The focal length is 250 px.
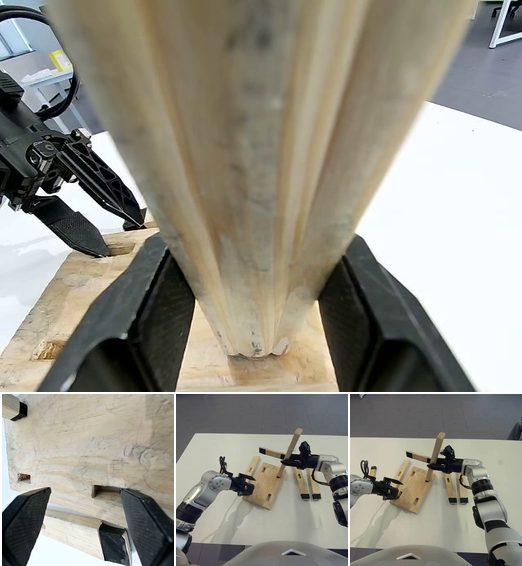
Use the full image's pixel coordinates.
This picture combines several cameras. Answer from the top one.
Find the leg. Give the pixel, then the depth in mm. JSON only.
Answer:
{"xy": [261, 147], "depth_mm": 43}

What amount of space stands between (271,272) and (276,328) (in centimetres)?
3.9

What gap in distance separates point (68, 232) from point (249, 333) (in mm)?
208

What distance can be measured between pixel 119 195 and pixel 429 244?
26.4 centimetres

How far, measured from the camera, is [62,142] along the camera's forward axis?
0.197 metres

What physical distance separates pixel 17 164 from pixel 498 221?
1.108ft

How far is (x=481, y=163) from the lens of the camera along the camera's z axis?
215 millimetres

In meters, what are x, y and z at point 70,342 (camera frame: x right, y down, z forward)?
(-0.040, 0.028, 0.052)

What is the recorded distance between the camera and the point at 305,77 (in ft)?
0.123

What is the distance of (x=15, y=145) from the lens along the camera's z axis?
17.2 centimetres

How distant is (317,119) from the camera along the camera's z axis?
0.042 meters

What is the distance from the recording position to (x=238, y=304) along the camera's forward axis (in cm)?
7.6

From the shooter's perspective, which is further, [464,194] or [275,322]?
[464,194]

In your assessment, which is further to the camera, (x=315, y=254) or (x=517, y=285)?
(x=517, y=285)

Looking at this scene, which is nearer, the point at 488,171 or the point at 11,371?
the point at 11,371

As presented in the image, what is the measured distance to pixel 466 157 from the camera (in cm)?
22.4

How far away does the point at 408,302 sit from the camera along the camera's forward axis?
2.19 inches

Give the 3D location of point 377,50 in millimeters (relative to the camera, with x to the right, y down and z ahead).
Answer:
(17, -23, 36)
